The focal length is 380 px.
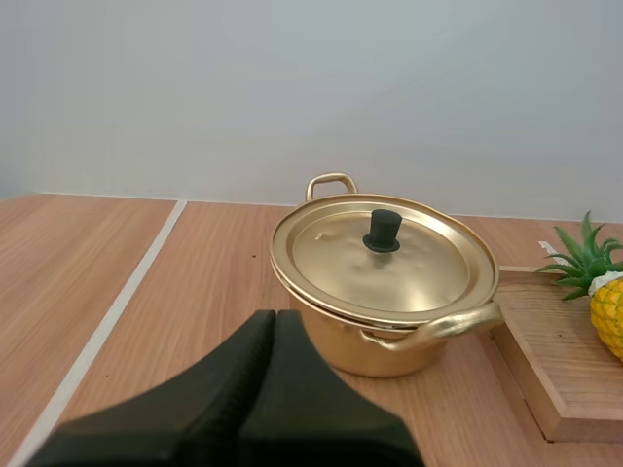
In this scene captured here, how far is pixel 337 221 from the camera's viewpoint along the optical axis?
32.4 centimetres

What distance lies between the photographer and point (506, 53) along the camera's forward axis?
1.311 ft

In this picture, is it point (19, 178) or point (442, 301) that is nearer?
point (442, 301)

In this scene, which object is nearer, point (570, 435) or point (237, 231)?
point (570, 435)

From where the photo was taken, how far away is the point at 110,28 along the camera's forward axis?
384 mm

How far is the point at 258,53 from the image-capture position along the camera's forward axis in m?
0.398

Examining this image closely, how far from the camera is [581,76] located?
0.414 m

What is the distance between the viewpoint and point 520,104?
1.410ft

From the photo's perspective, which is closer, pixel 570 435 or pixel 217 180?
pixel 570 435

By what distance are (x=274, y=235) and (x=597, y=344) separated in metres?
0.274

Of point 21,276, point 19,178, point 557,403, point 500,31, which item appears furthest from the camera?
point 19,178

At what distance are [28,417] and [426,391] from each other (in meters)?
0.257

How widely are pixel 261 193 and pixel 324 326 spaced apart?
276 millimetres

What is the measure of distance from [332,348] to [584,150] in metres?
0.418

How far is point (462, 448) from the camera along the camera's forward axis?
0.232 metres

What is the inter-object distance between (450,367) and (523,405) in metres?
0.052

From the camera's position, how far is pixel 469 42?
1.292 ft

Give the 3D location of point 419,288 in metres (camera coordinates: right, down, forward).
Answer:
(0.066, 0.038, 0.249)

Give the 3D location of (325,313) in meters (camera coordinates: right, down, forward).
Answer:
(0.004, 0.050, 0.228)

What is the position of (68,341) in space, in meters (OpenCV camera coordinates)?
(-0.189, 0.084, 0.283)

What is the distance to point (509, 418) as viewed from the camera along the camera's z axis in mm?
251

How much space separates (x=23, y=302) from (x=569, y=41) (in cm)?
58.0

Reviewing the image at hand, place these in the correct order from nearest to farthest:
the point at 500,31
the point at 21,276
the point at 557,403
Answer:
the point at 557,403
the point at 21,276
the point at 500,31
